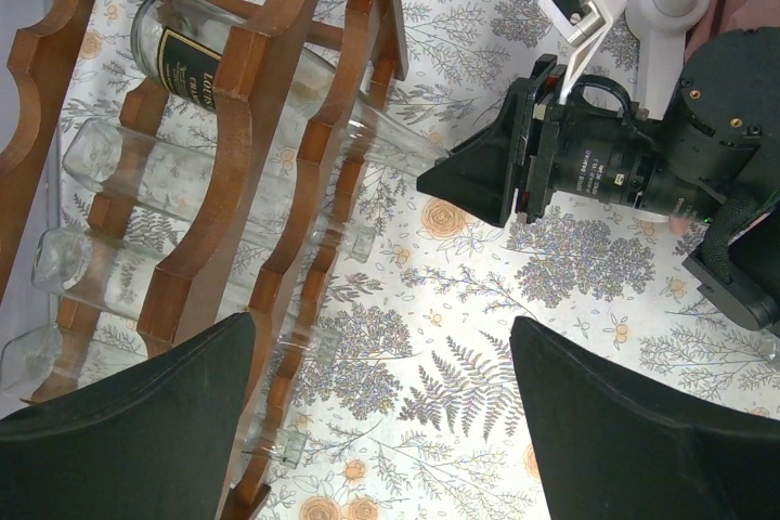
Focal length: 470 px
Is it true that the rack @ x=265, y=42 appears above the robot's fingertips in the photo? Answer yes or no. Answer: Yes.
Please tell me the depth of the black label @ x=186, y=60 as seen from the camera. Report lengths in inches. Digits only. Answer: 13.1
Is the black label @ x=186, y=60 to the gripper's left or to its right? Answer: left
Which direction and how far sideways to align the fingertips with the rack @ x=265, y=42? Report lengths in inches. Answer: left: 1.8
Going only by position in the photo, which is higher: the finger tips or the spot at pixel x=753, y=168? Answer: The spot at pixel x=753, y=168.
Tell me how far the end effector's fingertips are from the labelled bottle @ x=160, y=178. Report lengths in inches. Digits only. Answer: 13.5
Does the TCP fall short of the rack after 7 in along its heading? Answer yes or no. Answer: No.
